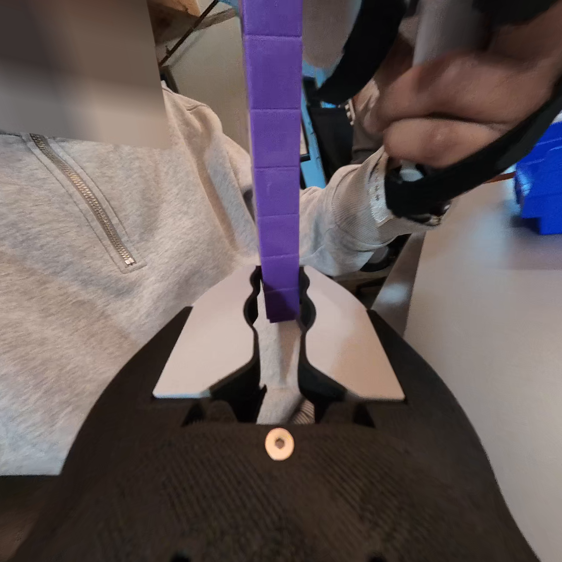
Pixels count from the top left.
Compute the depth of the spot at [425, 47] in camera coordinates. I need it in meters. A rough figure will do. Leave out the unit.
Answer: 0.11
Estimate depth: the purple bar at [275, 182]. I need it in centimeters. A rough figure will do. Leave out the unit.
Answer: 10
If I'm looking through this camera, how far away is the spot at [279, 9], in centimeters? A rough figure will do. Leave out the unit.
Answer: 7
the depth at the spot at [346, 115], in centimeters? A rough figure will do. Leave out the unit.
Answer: 120
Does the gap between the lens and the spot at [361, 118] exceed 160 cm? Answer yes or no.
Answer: no
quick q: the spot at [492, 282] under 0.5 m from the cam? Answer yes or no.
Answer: yes
